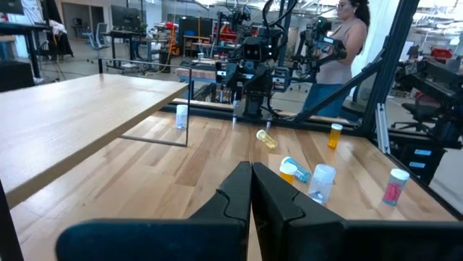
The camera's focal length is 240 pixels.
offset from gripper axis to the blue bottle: right 12.5 cm, then down 17.7 cm
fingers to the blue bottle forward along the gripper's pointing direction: 30.6 cm
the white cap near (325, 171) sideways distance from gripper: right 13.9 cm
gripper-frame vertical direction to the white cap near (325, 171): down
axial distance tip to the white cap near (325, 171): 23.7 cm
